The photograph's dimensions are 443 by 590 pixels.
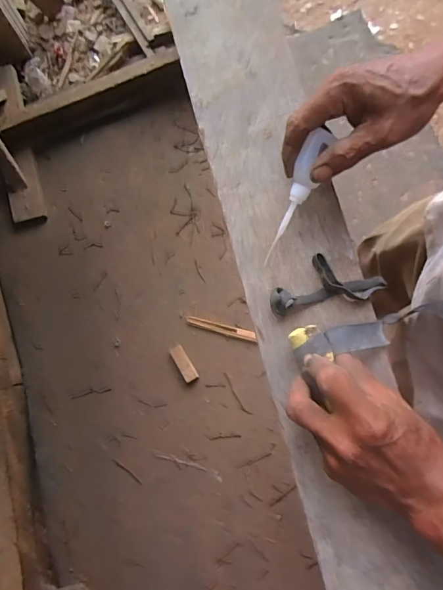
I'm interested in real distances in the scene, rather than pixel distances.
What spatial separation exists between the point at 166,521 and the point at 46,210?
1.00 m

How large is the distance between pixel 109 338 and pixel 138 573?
649 millimetres

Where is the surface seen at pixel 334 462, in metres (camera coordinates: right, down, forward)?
(0.088, 0.130, 0.308)

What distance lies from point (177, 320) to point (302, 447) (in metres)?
0.85

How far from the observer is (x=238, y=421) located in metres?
1.16

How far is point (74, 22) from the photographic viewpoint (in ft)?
4.51

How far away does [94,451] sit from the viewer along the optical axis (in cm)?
115.2

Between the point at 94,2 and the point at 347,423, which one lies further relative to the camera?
the point at 94,2

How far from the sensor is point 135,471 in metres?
1.14

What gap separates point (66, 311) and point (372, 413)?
110.7 cm

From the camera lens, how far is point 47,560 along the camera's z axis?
3.649ft

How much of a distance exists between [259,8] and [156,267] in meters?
0.87

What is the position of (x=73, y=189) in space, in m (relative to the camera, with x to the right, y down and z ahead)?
(-0.475, -0.340, 1.279)

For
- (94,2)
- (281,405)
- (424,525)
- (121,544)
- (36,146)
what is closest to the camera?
(424,525)

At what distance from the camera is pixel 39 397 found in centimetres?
119.1

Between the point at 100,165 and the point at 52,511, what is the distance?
3.429 ft

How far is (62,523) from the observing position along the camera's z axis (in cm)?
111.5

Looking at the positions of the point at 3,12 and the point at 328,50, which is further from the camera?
the point at 328,50

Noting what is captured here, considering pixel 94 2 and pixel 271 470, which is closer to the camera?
pixel 271 470

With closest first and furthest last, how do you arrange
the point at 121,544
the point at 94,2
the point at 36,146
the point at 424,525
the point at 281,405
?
1. the point at 424,525
2. the point at 281,405
3. the point at 121,544
4. the point at 36,146
5. the point at 94,2

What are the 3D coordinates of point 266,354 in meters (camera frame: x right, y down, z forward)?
(0.044, 0.058, 0.386)

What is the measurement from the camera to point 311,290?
0.39 metres

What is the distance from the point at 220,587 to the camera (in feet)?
3.48
